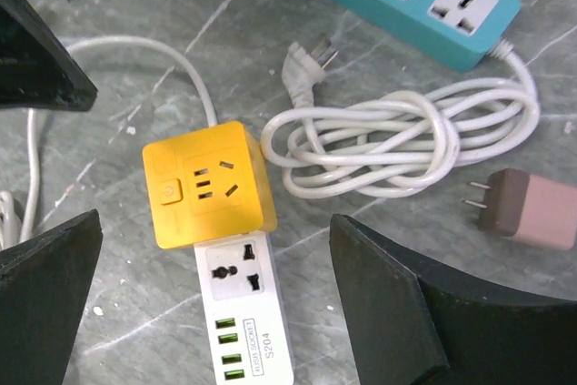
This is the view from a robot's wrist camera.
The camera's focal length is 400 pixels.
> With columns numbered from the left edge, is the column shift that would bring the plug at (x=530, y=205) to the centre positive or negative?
negative
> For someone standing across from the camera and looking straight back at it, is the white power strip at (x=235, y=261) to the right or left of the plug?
right
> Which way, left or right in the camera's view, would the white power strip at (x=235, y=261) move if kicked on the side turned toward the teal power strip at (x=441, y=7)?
left
